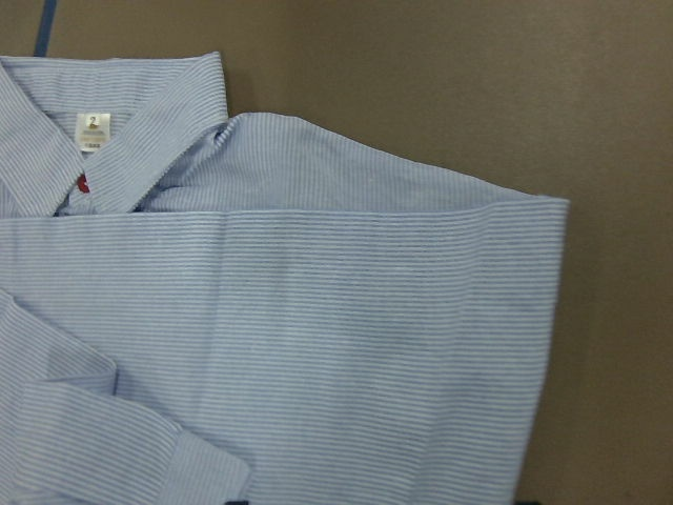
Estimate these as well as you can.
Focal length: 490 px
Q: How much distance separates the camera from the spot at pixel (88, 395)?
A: approx. 25.0 centimeters
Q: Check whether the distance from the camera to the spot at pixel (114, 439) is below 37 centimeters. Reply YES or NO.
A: YES
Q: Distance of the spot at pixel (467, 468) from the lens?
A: approx. 20.6 centimeters
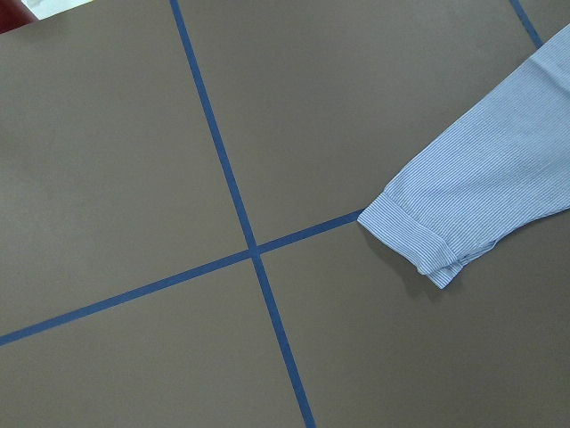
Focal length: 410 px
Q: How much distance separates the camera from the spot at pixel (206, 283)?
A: approx. 45.6 centimeters
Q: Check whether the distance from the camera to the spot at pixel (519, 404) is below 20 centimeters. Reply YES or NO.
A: NO
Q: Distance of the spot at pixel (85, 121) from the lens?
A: approx. 51.3 centimeters
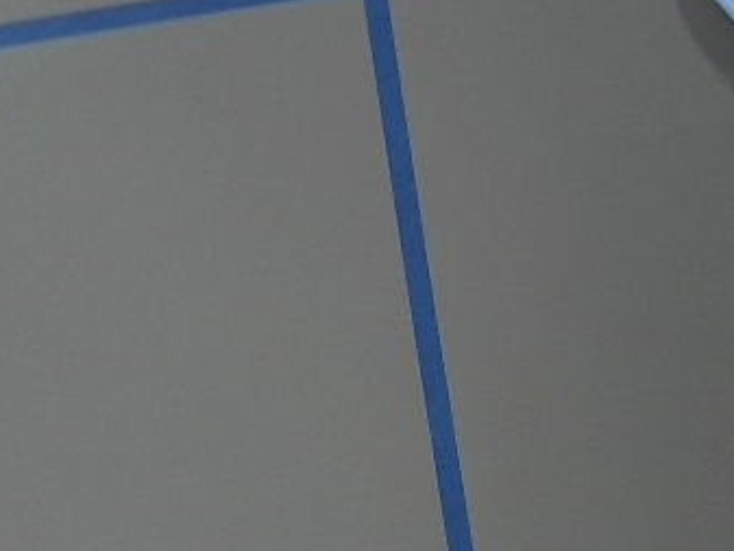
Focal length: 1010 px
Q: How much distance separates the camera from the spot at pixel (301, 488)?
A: approx. 40.3 centimeters
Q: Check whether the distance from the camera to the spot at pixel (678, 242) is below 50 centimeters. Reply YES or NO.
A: YES
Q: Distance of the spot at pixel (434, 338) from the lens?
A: approx. 40.4 centimeters
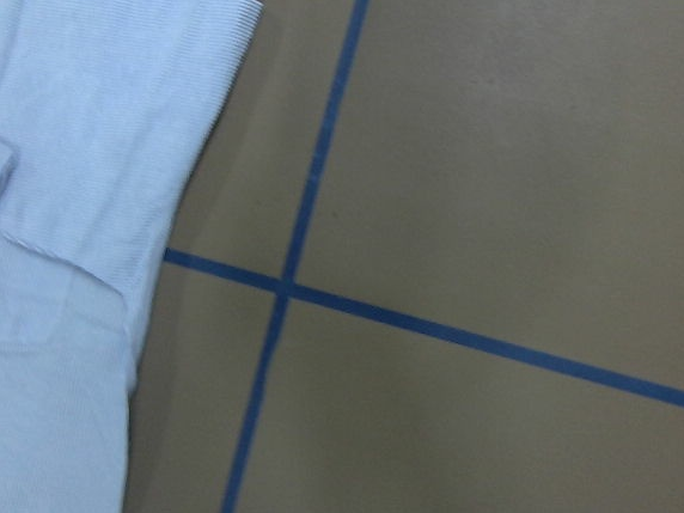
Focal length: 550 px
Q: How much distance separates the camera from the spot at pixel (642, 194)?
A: approx. 35.5 centimeters
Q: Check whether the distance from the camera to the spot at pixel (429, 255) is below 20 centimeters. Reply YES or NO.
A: NO
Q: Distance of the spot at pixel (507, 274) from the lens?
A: approx. 36.3 centimeters
